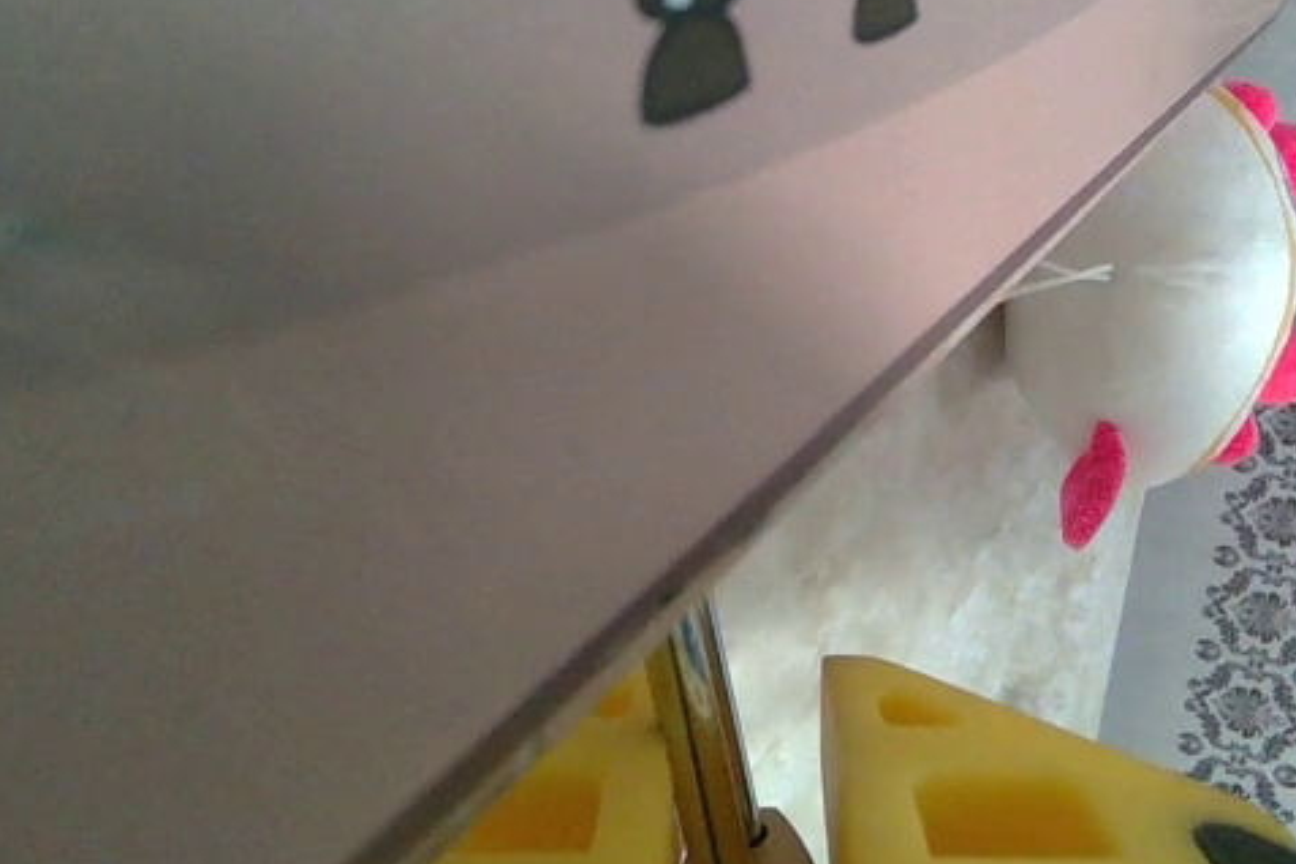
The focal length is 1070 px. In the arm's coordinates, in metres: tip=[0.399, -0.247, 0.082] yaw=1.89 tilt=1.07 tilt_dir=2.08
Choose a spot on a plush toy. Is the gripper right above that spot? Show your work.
Plush toy: pixel (1150, 332)
Where the gripper would land: (278, 526)
Offset right in the picture ≈ 0.216 m
Offset up in the picture ≈ -0.026 m, ignoring height (the point only appears above the landing spot because of the viewpoint)
Picture right, in the arm's axes = (cos(yaw), sin(yaw)) = (cos(1.89), sin(1.89)) = (-0.314, 0.949)
Picture up, in the arm's axes = (-sin(yaw), cos(yaw)) = (-0.949, -0.314)
Move = offset right · picture right + offset up · picture up = 0.216 · (-0.314, 0.949) + (-0.026) · (-0.949, -0.314) = (-0.043, 0.213) m
Target = tip + move = (0.399, -0.247) + (-0.043, 0.213) = (0.356, -0.034) m
Length of the move = √((-0.043)² + 0.213²) = 0.217 m
Lined up (within 0.02 m)? 0.217 ≥ 0.02, so no
